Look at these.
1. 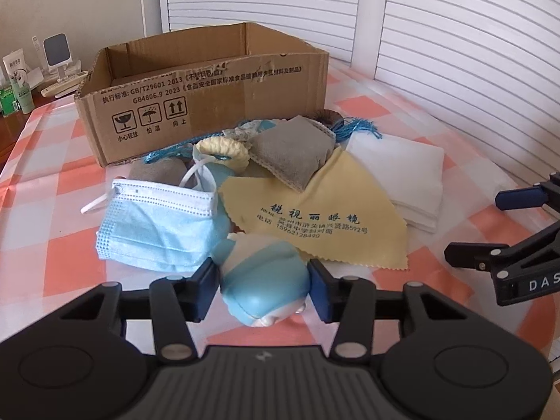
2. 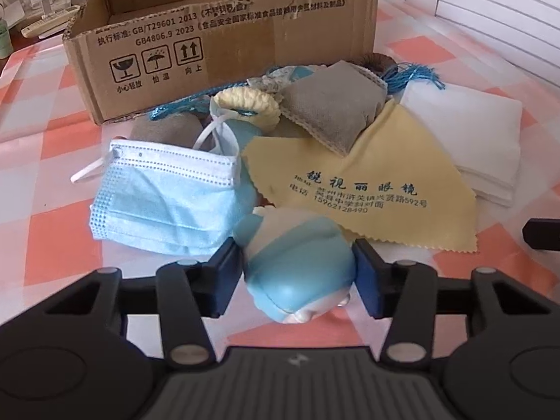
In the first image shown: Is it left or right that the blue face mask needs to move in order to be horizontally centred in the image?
right
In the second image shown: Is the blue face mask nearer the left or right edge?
left
